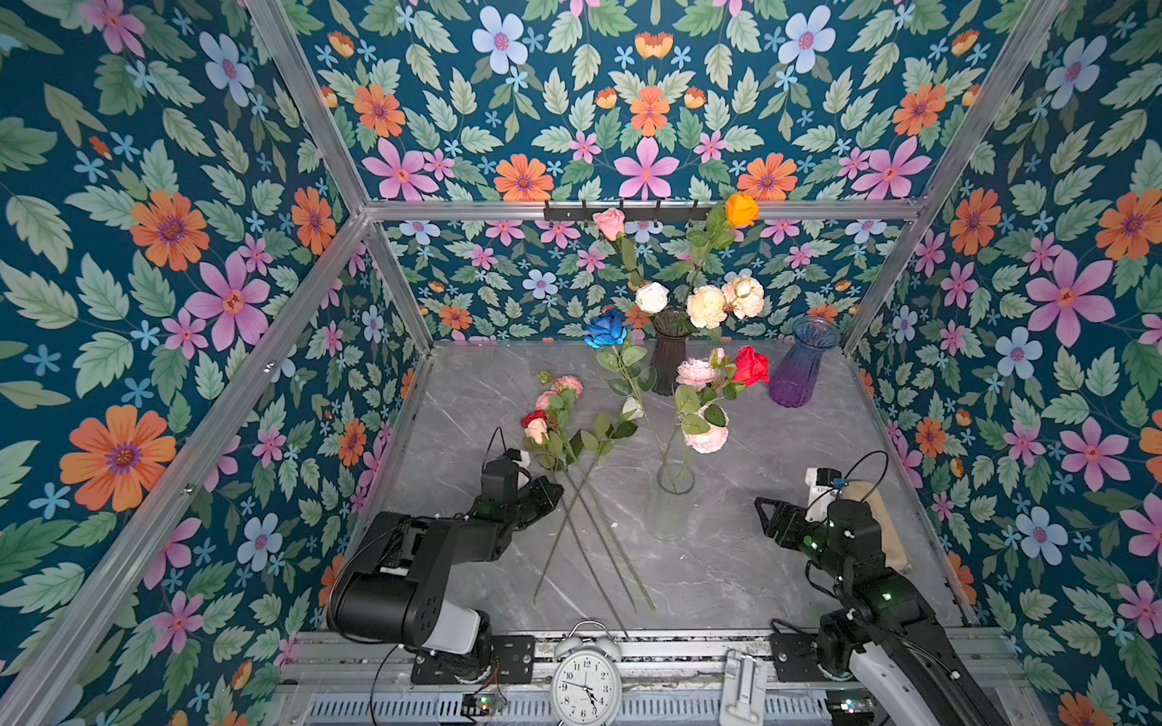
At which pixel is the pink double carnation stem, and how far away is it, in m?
(704, 424), 0.640 m
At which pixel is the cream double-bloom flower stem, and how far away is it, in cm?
(709, 305), 77.6 cm
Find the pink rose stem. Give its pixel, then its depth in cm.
(610, 222), 84.5 cm
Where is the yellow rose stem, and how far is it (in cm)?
(741, 209), 86.1 cm
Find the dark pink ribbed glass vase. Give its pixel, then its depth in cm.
(669, 327), 93.0 cm
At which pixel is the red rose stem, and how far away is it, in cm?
(751, 367), 59.5 cm
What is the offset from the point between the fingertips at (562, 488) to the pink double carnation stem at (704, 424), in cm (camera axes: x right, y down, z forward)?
24.0, -16.3, -29.9
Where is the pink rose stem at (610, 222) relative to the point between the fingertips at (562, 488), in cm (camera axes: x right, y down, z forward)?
10.2, -53.0, -9.3
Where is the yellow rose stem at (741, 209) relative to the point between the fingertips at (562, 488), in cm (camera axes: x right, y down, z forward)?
35.7, -56.1, -7.8
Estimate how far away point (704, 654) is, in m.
0.764
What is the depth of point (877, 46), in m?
0.733
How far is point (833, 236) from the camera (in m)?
1.013
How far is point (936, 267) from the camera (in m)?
0.938
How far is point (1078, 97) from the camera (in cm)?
65.4
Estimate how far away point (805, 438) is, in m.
1.037
